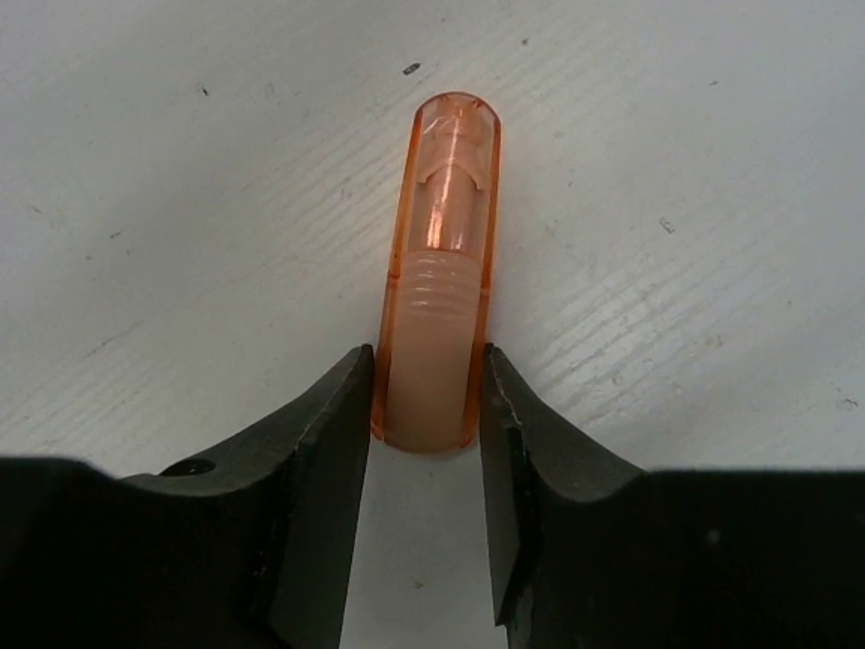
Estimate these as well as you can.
What's the physical length of the pink highlighter? Tell me briefly. About 8.6 cm.
Determine the physical width of the pink highlighter. Tell me briefly. 2.4 cm or so.
